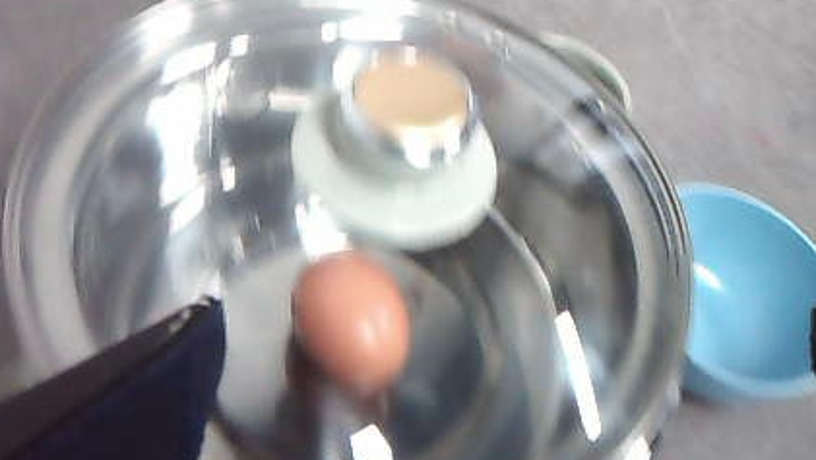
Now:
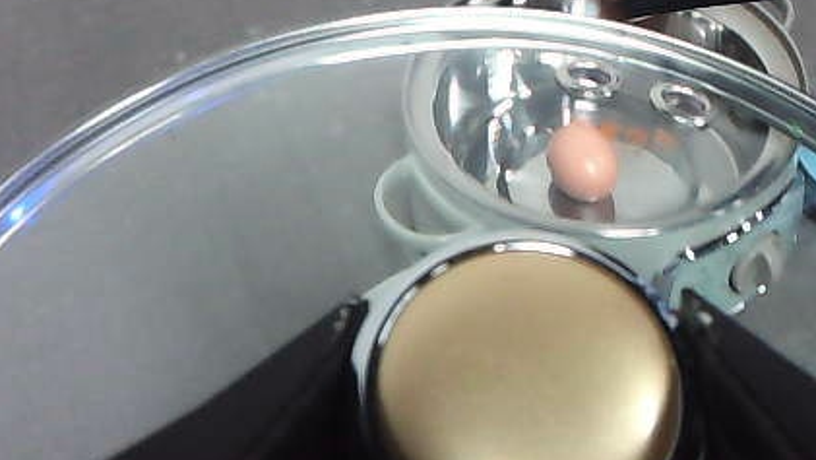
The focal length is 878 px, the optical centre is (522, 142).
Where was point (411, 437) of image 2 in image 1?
moved
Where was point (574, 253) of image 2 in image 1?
moved
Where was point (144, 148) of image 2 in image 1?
out of view
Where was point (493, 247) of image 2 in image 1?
moved
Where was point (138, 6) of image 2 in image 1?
out of view
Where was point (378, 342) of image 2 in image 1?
moved
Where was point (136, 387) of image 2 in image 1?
out of view
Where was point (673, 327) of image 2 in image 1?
on the gripper
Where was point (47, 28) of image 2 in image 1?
out of view
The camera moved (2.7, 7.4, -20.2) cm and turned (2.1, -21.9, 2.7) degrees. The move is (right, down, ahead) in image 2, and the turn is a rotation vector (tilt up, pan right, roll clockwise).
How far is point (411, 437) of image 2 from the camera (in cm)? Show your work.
Match in image 1: it moved, so can't triangulate
Depth by eye ≈ 9.6 cm
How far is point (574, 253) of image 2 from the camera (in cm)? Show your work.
Match in image 1: it moved, so can't triangulate
Depth by eye ≈ 11.2 cm
